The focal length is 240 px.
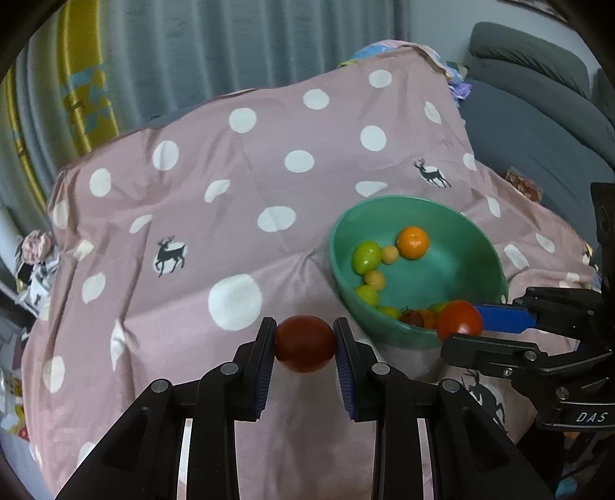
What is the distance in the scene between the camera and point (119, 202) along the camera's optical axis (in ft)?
1.404

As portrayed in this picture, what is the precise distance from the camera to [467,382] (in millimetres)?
186

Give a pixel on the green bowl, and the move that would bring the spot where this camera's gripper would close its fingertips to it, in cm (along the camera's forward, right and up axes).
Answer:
(477, 246), offset (11.6, 22.1, 5.6)

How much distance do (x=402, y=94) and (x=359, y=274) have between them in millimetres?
518

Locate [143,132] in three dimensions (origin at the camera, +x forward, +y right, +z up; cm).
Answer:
(38.9, -37.3, 29.9)

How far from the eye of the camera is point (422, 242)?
0.292m

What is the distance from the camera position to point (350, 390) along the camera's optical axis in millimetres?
73

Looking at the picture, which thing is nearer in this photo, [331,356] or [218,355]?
[331,356]

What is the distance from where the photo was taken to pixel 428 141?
1.608 feet

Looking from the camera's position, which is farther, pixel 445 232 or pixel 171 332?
pixel 445 232

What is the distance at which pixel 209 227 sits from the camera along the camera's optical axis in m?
0.400

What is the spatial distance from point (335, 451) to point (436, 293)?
0.225 m

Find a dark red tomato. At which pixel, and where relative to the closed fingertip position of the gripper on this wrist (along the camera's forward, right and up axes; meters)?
(304, 343), offset (-0.031, 0.000, 0.000)

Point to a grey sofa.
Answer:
(538, 115)

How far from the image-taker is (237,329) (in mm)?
267

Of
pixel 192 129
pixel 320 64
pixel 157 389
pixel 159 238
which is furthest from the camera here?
pixel 320 64

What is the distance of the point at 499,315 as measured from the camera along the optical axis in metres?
0.106

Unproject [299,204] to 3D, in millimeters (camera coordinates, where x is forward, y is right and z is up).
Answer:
(426, -11, 108)

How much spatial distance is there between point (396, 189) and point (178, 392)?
46.3cm

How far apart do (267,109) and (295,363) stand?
587 mm
